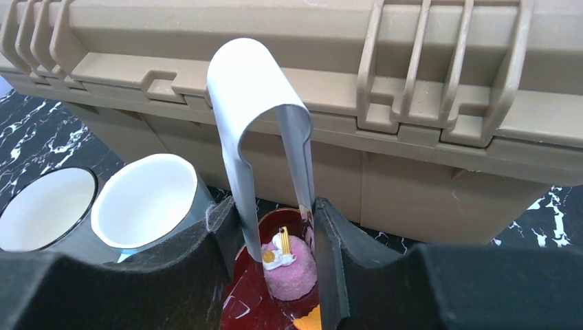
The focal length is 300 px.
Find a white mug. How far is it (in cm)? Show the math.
Pixel: (155, 199)
Edge pixels: (93, 230), (197, 175)
Span in the image = √((197 - 93)² + (230 - 175)²) = 118 px
Physical span ≈ 8.2 cm
Depth = focal length · physical span / span in the image = 300 · 8.2 / 118 = 20.8 cm
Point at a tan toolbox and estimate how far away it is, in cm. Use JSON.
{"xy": [438, 82], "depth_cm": 13.4}
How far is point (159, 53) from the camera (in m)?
0.188
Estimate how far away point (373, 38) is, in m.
0.126
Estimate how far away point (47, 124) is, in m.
0.494
